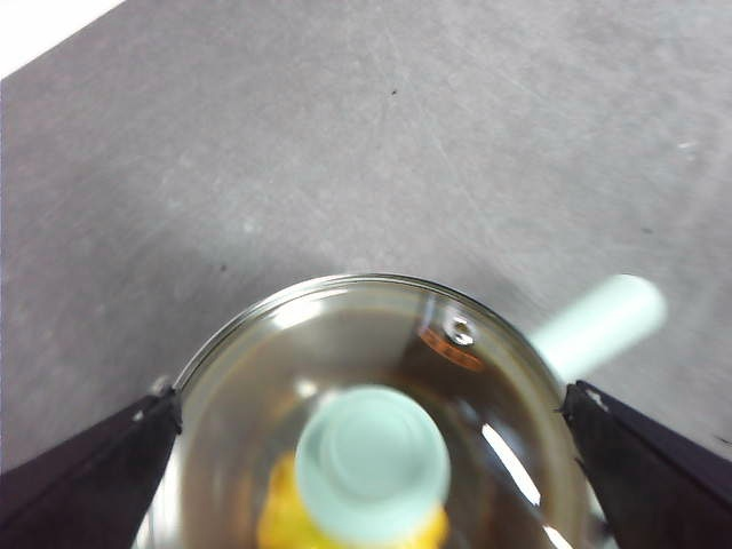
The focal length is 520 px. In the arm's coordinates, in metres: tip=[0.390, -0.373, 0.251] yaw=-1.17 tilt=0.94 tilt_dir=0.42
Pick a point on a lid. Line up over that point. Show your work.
Lid: at (344, 332)
Where the gripper would land: (381, 437)
Offset right in the image ≈ -0.016 m
Offset up in the image ≈ 0.055 m
Image right, in the arm's axes = (cos(yaw), sin(yaw)) = (cos(-1.17), sin(-1.17)) = (0.390, -0.921)
Image up, in the arm's axes = (-sin(yaw), cos(yaw)) = (0.921, 0.390)
Move = offset right × image right + offset up × image up = -0.016 × (0.390, -0.921) + 0.055 × (0.921, 0.390) = (0.044, 0.036) m
New position = tip + move = (0.390, -0.373) + (0.044, 0.036) = (0.434, -0.337) m
Distance to move = √(0.044² + 0.036²) = 0.057 m
Lined up to begin with (within 0.02 m)? 0.057 ≥ 0.02, so no
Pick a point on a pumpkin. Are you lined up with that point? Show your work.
Pumpkin: at (280, 524)
Where the gripper would land: (381, 437)
Offset right in the image ≈ -0.039 m
Offset up in the image ≈ -0.014 m
Image right, in the arm's axes = (cos(yaw), sin(yaw)) = (cos(-1.17), sin(-1.17)) = (0.390, -0.921)
Image up, in the arm's axes = (-sin(yaw), cos(yaw)) = (0.921, 0.390)
Move = offset right × image right + offset up × image up = -0.039 × (0.390, -0.921) + (-0.014) × (0.921, 0.390) = (-0.028, 0.030) m
New position = tip + move = (0.390, -0.373) + (-0.028, 0.030) = (0.362, -0.343) m
Distance to move = √((-0.028)² + 0.030²) = 0.041 m
Lined up (within 0.02 m)? 0.041 ≥ 0.02, so no
